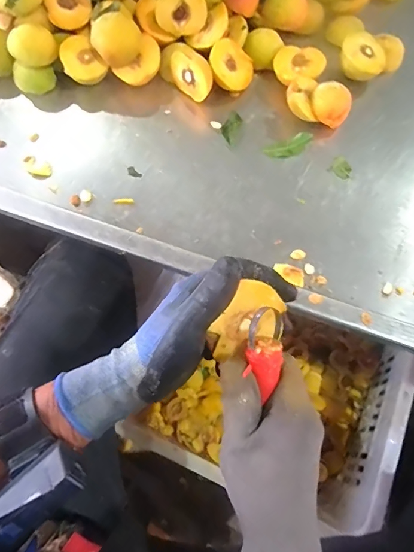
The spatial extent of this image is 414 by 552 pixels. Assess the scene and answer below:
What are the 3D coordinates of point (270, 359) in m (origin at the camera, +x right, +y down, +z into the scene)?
(0.044, 0.057, 0.270)

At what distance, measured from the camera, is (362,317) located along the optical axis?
0.36 m

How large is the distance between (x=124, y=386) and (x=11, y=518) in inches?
4.06

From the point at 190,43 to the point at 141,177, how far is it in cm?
21.1

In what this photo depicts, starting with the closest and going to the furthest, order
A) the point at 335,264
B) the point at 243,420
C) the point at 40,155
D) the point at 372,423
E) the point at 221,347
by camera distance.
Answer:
the point at 243,420
the point at 221,347
the point at 335,264
the point at 40,155
the point at 372,423

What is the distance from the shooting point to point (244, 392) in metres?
0.26

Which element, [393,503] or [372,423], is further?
[372,423]

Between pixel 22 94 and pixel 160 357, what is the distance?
45.5 cm

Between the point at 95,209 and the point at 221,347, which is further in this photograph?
the point at 95,209

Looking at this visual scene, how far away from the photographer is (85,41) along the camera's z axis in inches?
20.42

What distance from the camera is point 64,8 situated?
0.52m

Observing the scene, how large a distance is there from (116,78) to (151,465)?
645 millimetres

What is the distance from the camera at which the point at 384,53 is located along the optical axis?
0.54 m

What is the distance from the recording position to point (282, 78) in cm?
52.0

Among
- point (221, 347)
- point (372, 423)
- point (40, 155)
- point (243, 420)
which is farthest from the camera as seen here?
point (372, 423)

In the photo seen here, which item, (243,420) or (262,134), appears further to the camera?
(262,134)

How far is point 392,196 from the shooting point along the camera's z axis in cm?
48.3

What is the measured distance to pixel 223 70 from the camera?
509mm

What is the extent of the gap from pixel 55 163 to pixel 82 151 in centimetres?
3.5

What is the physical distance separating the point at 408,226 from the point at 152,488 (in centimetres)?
60.6

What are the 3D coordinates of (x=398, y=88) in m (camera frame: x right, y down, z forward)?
(0.267, -0.262, 0.549)

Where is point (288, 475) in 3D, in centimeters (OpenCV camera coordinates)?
(5.0, 12.3, 24.3)

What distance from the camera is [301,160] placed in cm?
48.9
